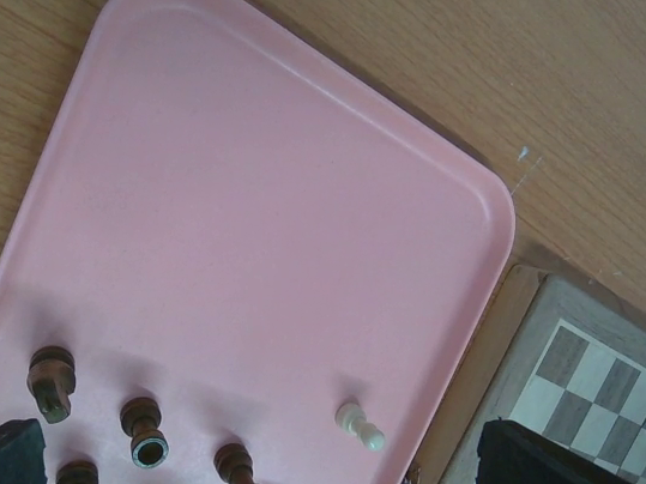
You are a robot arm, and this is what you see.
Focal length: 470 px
How far to the side of the end effector does the chequered wooden board near (583, 394) lie?
A. 7.6 inches right B. 7.6 inches left
Answer: A
How far does the TCP still need to travel forward to reach the level of the chequered wooden board near (583, 394)?
A. 6.0 inches B. 3.1 inches
Answer: A
What's the z-distance of the pink tray near (251, 244) from the camera?
A. 1.3 inches B. 4.4 inches C. 2.4 inches D. 8.1 inches
Answer: D
How far do I need to slide sideways to line up with the pink tray near (251, 244)? (in inches)
Answer: 0.2 inches left
